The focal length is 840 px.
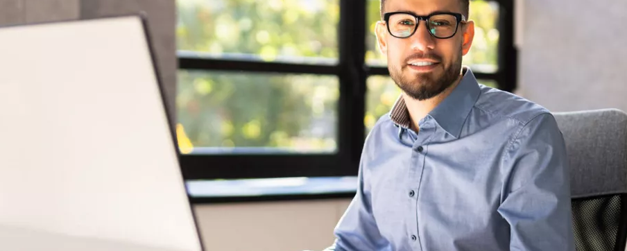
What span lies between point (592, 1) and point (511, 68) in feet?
1.73

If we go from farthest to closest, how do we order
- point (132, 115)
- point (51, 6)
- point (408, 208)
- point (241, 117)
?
point (241, 117), point (51, 6), point (408, 208), point (132, 115)

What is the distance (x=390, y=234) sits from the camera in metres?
1.64

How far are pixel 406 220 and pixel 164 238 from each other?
32.7 inches

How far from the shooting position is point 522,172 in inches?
55.5

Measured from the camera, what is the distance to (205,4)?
134 inches

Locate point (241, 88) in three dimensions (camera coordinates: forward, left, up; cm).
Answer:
(352, 30, 16)

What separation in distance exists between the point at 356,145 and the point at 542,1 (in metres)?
1.28

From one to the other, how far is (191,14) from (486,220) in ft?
7.07

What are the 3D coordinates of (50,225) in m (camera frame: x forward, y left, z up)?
(0.95, 0.30, -0.11)

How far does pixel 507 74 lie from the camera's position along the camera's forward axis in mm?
4263

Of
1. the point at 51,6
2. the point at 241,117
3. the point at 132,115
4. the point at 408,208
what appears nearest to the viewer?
the point at 132,115

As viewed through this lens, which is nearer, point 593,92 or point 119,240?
point 119,240

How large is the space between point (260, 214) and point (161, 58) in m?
0.66

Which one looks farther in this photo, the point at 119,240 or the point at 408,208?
the point at 408,208

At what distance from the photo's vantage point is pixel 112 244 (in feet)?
2.98

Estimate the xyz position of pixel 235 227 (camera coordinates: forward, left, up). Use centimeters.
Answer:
(293, 27, -36)

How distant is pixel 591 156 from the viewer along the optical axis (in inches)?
63.0

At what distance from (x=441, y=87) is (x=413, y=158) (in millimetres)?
151

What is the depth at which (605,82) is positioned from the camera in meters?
3.97

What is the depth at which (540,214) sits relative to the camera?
1358mm

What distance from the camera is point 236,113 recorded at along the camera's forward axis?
138 inches

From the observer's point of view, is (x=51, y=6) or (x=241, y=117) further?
(x=241, y=117)
